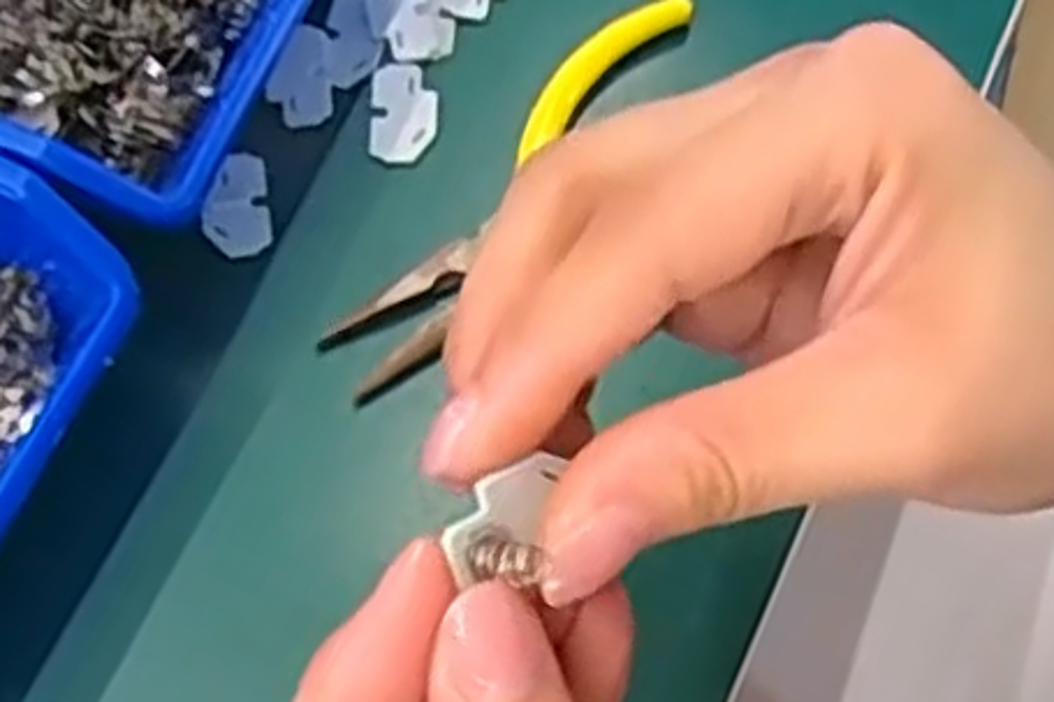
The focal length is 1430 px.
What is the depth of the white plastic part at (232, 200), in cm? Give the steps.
Edge pixels: (236, 153), (236, 260)
Physical size ≈ 2.6 cm
Size in the image = 260 - 153 = 107 px
Distance = focal length * physical size / size in the image = 1430 * 2.6 / 107 = 34.7 cm
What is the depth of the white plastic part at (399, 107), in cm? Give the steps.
Edge pixels: (402, 63), (402, 165)
Physical size ≈ 2.5 cm
Size in the image = 165 - 63 = 102 px
Distance = focal length * physical size / size in the image = 1430 * 2.5 / 102 = 35.0 cm
